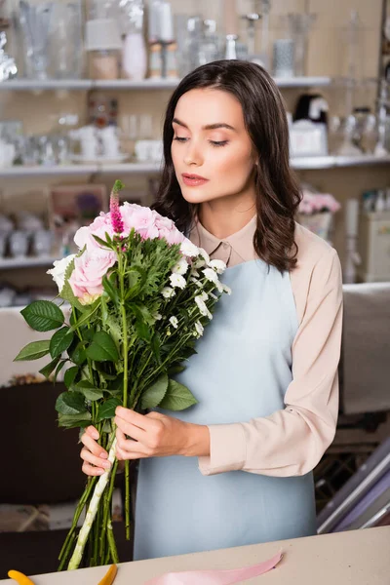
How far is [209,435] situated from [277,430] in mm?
106

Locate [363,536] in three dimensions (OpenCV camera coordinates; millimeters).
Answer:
(249, 362, 1104)

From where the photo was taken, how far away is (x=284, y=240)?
3.94ft

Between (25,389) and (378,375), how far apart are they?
110 centimetres

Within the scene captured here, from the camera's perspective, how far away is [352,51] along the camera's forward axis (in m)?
4.24

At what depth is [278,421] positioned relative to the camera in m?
1.11

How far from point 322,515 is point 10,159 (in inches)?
93.7

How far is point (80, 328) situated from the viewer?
3.34 ft

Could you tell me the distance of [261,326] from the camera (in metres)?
1.20

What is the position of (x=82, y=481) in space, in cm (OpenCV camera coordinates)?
(-29, 48, 190)

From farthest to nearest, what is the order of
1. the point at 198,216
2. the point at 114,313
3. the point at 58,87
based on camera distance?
the point at 58,87
the point at 198,216
the point at 114,313

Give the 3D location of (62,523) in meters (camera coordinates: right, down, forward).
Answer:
(-0.37, 0.64, 2.06)

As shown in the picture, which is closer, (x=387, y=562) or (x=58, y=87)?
(x=387, y=562)

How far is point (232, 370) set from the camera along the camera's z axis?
1.21 metres

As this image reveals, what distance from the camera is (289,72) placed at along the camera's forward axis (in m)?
4.02

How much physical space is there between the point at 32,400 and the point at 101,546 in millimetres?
879

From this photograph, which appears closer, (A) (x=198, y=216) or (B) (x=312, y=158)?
(A) (x=198, y=216)

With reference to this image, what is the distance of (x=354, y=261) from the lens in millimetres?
4309

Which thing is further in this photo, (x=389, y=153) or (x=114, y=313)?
(x=389, y=153)

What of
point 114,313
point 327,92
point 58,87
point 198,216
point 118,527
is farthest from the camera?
point 327,92

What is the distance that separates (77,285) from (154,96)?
3336 mm

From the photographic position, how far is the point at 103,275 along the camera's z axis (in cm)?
96

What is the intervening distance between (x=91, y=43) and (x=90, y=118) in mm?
452
